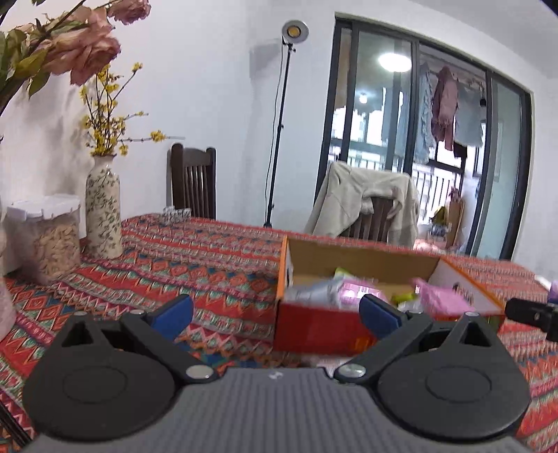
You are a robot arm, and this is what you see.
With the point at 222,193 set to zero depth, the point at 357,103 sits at 1.4 ft.
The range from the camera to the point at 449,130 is 8.4 ft.
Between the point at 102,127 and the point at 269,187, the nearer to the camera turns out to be the point at 102,127.
